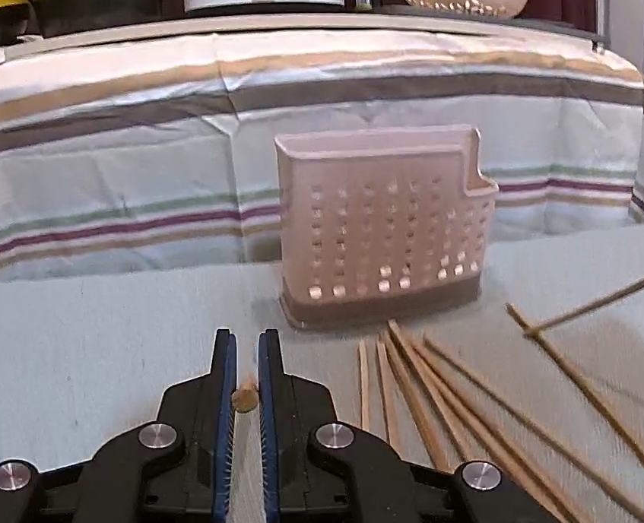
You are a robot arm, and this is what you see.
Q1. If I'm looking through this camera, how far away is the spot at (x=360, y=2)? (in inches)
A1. 33.7 inches.

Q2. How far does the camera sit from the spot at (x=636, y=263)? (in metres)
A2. 0.477 metres.

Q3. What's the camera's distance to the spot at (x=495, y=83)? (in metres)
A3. 0.538 metres.

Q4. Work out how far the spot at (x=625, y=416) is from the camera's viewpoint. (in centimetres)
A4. 28.0 centimetres.

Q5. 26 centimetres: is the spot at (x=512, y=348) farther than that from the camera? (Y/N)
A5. Y.

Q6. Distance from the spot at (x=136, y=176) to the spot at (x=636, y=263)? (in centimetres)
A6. 61.0 centimetres.

